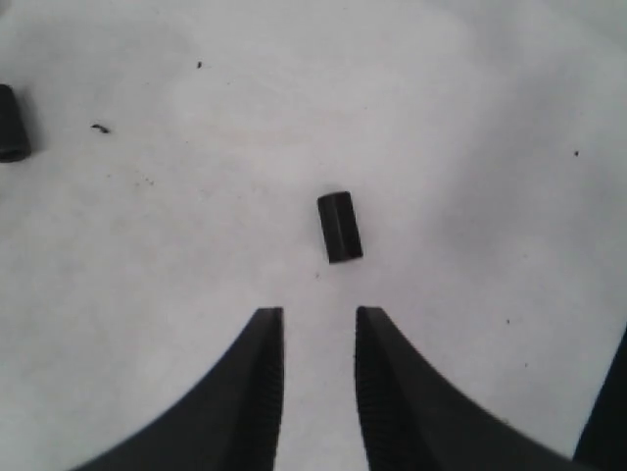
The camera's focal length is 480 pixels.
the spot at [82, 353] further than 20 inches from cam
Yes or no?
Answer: No.
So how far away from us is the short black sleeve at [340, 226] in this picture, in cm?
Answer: 23.7 centimeters.
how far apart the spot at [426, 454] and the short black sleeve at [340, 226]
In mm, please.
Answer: 178 millimeters.
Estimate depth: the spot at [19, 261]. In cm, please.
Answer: 22.5 centimeters.
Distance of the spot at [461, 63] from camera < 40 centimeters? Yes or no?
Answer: Yes.
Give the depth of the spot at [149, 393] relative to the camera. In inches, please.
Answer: 8.9 inches.
